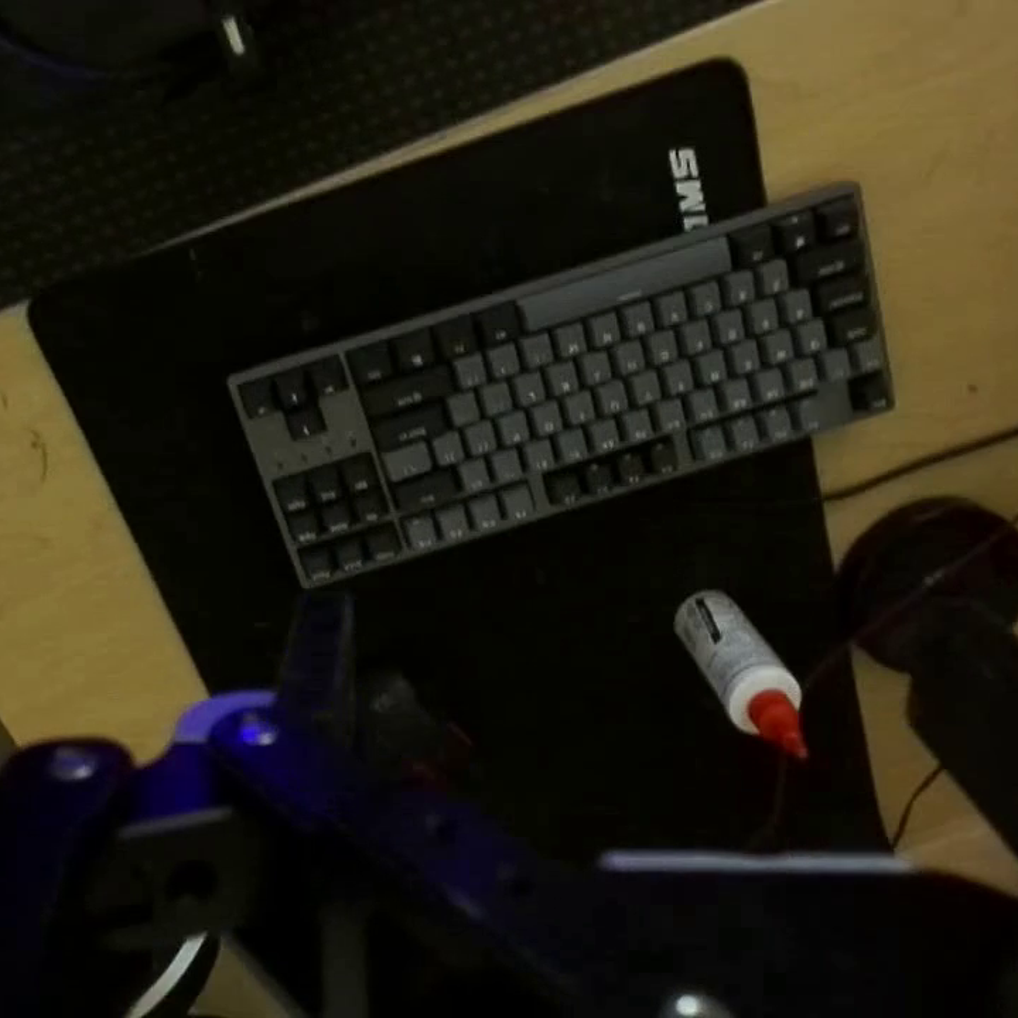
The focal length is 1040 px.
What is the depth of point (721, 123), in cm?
56.4
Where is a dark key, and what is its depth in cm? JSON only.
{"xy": [424, 386], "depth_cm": 57.6}
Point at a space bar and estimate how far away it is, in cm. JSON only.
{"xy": [694, 263], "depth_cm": 56.6}
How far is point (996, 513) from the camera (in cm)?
67.1
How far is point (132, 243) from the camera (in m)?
1.34
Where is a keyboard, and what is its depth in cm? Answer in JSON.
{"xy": [682, 355], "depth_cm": 58.1}
